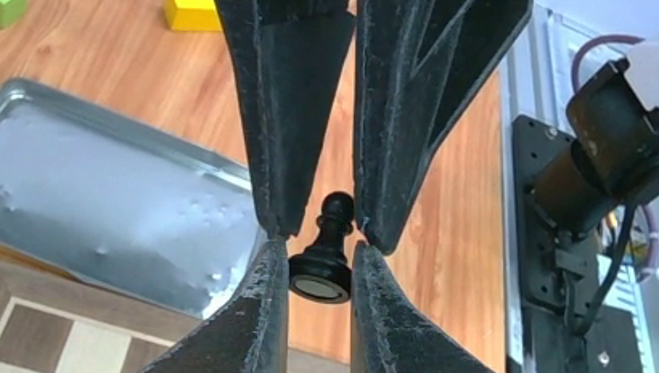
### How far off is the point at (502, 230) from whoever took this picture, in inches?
That's 21.9 inches.

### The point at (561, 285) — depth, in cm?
54.0 centimeters, roughly.

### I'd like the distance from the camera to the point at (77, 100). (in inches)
Roughly 17.9 inches.

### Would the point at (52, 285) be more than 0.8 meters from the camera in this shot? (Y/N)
N

